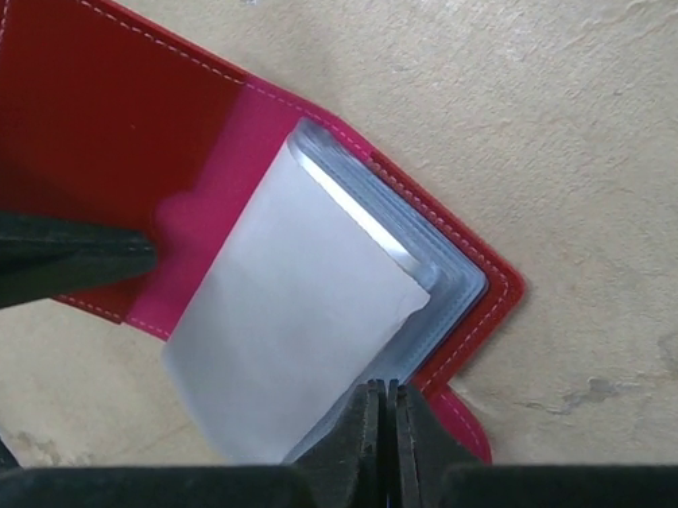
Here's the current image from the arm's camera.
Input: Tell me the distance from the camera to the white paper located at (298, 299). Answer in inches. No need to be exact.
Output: Around 6 inches
